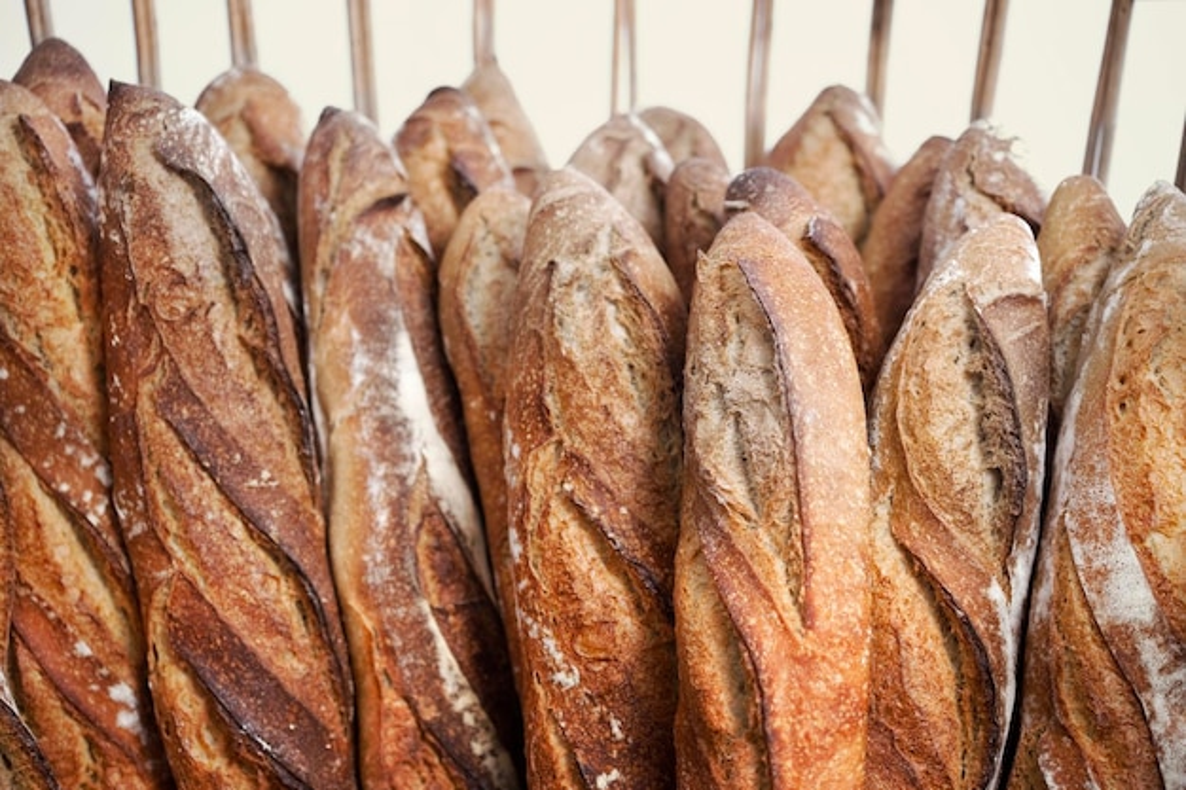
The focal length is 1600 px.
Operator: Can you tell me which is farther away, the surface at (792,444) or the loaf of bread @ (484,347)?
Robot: loaf of bread @ (484,347)
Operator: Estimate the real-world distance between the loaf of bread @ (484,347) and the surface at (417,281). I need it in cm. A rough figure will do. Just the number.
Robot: 5
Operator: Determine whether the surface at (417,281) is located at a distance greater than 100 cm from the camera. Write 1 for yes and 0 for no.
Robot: 0
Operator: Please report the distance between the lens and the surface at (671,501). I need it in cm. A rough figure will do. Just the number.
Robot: 66
